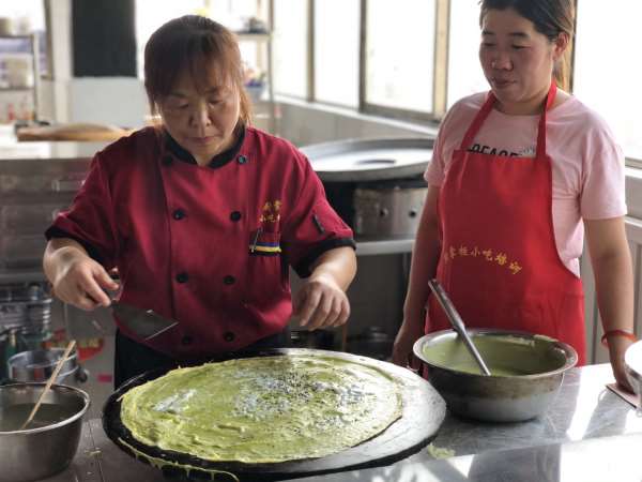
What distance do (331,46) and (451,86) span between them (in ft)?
7.50

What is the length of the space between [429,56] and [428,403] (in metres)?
3.79

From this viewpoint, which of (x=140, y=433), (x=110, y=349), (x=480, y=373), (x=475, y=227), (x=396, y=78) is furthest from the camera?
(x=396, y=78)

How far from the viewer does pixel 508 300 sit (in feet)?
5.66

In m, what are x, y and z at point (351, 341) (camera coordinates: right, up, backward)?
(0.13, -0.44, -3.56)

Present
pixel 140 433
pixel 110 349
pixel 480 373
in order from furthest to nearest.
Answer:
pixel 110 349 → pixel 480 373 → pixel 140 433

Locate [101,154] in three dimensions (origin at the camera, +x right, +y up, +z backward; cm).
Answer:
(-42, 17, -157)

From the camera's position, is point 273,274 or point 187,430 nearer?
point 187,430

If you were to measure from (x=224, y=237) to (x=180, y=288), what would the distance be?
0.42 ft

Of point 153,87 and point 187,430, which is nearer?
point 187,430

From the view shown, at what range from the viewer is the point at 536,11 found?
1.62 meters

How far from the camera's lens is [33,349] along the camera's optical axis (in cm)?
296

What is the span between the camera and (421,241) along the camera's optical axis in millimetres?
1957

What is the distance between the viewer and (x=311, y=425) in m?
1.21

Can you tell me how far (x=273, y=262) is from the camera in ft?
5.27

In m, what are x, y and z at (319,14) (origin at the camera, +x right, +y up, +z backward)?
(-0.01, 1.84, -6.62)

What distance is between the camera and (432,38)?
462 centimetres

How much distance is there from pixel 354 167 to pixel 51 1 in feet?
17.1

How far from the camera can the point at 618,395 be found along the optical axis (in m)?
1.46

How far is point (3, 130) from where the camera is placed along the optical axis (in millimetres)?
6258

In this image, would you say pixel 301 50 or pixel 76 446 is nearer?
pixel 76 446

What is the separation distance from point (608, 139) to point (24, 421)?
47.9 inches

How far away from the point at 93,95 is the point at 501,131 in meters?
6.27
